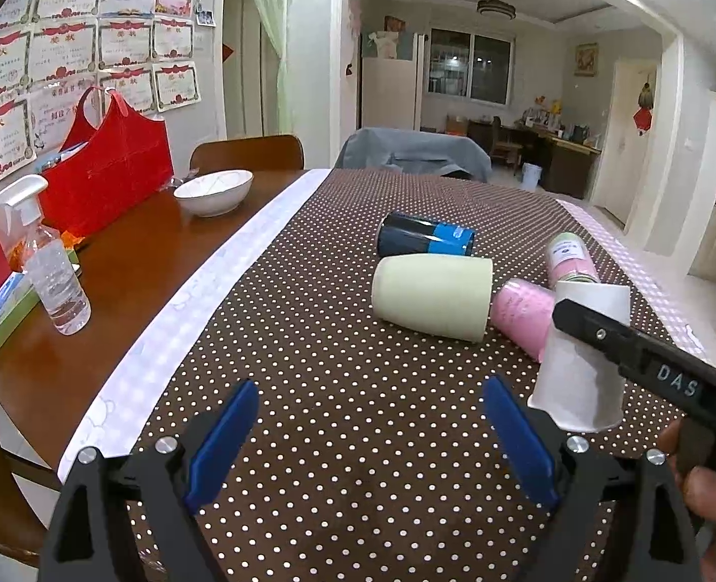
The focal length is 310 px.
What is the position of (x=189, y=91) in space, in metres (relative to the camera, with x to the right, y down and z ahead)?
(-0.727, -0.850, 0.987)

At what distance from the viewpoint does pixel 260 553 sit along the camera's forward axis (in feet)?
0.44

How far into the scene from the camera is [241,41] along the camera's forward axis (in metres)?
1.61

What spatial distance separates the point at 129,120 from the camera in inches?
21.54

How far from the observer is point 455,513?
15.5cm

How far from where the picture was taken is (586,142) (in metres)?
2.85

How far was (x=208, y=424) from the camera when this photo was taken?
3.14 inches

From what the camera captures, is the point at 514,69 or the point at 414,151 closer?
the point at 414,151

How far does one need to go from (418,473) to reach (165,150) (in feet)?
3.21

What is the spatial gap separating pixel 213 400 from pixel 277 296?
14.5cm

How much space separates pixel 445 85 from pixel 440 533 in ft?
17.21

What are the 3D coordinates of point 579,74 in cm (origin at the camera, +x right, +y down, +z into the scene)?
(311.9, -312.9, 278.0)

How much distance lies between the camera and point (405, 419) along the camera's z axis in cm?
22.0

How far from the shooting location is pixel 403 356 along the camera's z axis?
27.3cm

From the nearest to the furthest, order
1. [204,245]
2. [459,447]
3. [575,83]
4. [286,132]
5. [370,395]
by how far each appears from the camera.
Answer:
[459,447] → [370,395] → [204,245] → [286,132] → [575,83]

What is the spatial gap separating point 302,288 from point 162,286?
0.656 feet

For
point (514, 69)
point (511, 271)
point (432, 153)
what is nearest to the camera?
point (511, 271)

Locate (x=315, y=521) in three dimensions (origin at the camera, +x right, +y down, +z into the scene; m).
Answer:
(-0.028, 0.144, 0.155)

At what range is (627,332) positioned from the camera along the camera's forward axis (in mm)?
109

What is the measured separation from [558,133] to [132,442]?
472.8 cm

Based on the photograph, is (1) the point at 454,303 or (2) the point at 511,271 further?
(2) the point at 511,271

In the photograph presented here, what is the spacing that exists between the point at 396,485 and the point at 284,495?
0.244ft

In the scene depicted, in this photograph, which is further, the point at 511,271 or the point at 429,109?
the point at 429,109
